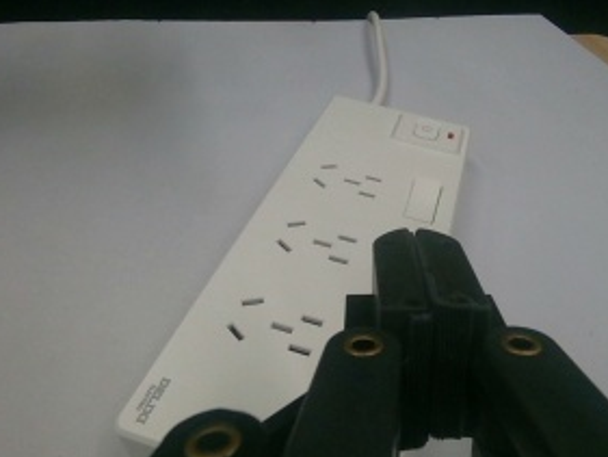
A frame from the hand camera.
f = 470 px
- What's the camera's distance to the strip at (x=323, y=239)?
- ~8 inches
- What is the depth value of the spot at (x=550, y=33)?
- ~18 inches
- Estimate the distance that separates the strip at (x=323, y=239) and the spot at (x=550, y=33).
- ~16 inches
